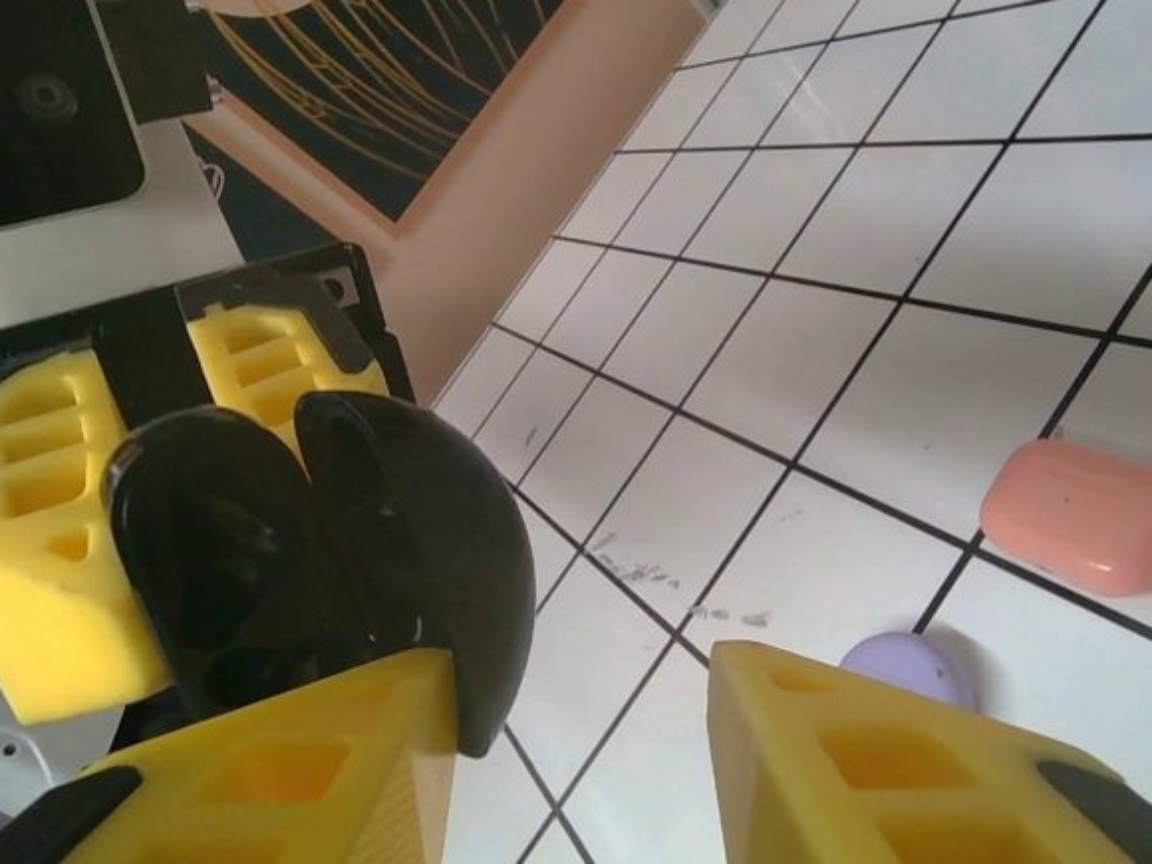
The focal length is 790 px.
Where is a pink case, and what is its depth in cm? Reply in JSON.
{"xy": [1097, 517], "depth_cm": 25.3}
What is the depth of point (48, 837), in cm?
5.6
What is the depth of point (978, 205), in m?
0.388
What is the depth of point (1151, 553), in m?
0.241
